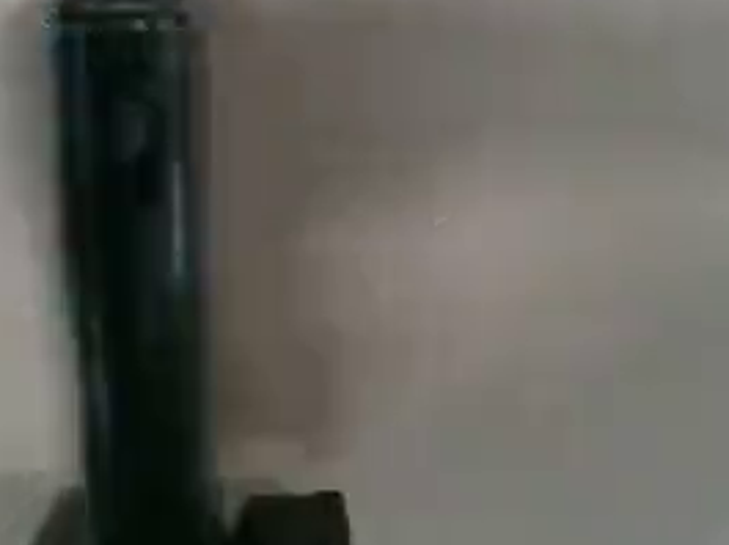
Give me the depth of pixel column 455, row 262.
It's 171 millimetres away.

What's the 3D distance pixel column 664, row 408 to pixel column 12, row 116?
Looks like 116 millimetres.

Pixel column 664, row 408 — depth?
Estimated at 183 millimetres.

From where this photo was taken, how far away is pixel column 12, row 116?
I'd estimate 158 millimetres.

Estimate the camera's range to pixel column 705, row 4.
Roughly 158 millimetres from the viewpoint.

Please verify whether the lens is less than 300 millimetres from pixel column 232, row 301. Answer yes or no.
Yes.

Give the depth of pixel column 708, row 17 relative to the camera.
Looks like 159 millimetres.

